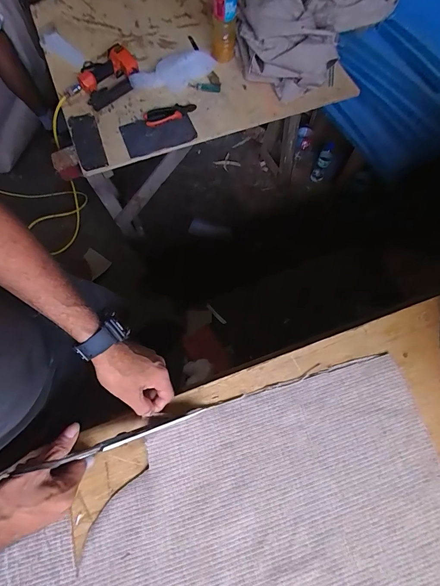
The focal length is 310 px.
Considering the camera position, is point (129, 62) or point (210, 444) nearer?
point (210, 444)

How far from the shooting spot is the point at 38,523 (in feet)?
1.14

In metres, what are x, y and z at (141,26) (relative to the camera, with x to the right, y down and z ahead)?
(-0.303, -1.026, 1.201)

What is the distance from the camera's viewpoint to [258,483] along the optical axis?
1.412 ft

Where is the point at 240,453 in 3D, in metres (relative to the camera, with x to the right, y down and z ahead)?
(0.029, 0.228, 0.445)

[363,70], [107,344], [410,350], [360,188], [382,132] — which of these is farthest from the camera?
[360,188]

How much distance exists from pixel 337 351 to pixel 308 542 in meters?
0.26

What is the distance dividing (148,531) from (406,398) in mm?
408

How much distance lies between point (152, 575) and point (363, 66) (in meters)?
1.37

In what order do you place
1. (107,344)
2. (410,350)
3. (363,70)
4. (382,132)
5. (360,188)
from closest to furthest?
(107,344) < (410,350) < (363,70) < (382,132) < (360,188)

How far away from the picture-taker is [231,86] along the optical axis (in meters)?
1.11

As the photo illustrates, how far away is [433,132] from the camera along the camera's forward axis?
115.2 cm

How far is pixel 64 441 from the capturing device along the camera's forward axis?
0.38m

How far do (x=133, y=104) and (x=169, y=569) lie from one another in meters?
1.20

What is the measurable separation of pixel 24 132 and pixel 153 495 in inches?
76.51

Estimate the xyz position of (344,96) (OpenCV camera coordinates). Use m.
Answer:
(0.460, -0.728, 1.155)

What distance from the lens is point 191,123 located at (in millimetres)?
1042

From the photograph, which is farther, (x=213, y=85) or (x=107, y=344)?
(x=213, y=85)

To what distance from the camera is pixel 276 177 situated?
1650 mm

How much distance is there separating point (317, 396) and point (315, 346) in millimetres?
77

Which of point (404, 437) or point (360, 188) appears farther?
point (360, 188)

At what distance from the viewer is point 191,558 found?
402 millimetres

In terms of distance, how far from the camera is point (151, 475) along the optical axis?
0.43 metres
